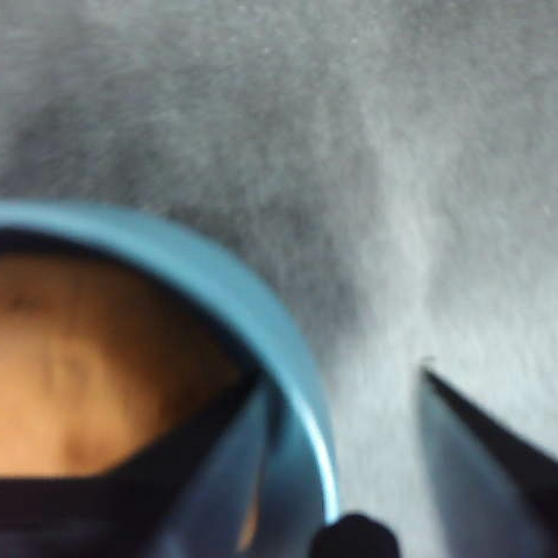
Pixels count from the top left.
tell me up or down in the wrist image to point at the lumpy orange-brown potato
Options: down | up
up

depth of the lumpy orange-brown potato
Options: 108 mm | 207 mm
108 mm

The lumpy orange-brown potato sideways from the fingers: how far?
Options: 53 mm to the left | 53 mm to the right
53 mm to the left

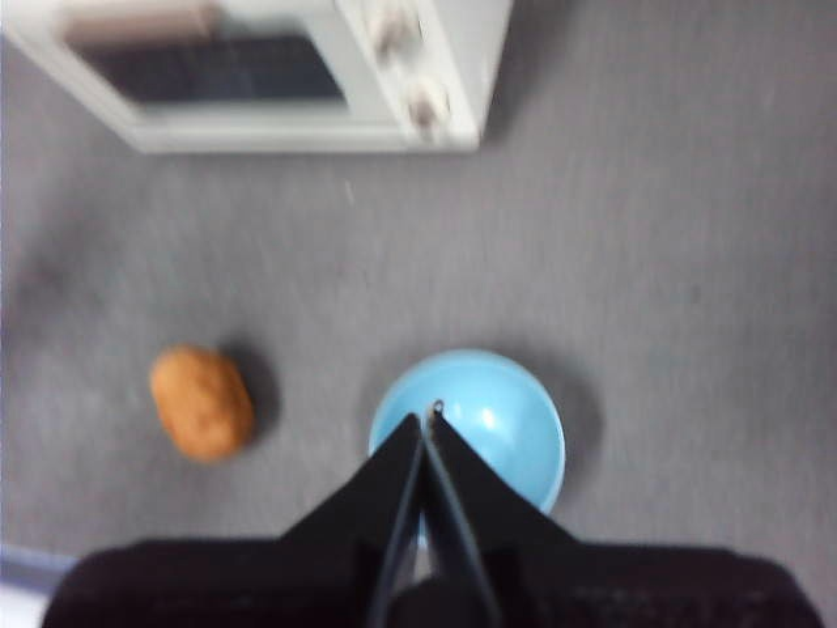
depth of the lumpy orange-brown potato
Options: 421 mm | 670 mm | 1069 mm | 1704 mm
421 mm

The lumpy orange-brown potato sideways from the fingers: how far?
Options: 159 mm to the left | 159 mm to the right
159 mm to the left

